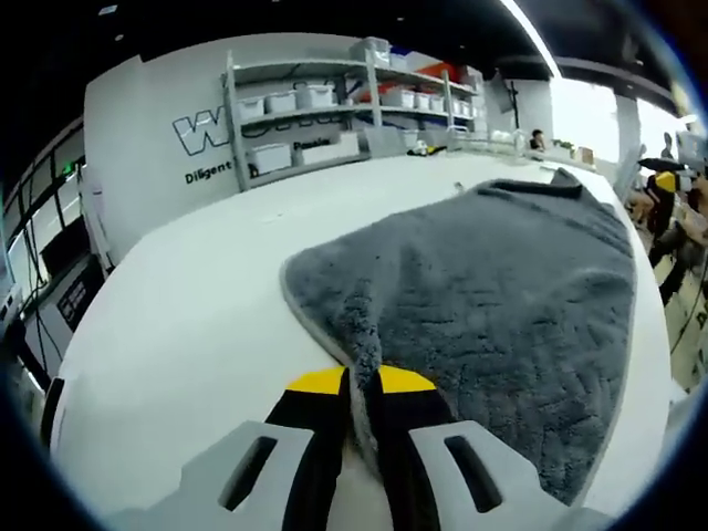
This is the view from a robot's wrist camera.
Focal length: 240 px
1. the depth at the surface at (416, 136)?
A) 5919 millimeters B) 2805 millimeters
B
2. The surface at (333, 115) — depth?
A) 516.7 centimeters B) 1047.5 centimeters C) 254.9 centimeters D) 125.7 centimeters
C
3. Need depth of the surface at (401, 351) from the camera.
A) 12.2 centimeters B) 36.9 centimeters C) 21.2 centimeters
A
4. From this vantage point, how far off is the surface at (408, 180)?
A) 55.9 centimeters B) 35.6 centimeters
A
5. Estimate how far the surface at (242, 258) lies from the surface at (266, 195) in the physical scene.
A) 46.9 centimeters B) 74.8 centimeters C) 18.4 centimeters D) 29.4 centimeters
A
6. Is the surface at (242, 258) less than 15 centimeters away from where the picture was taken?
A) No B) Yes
A
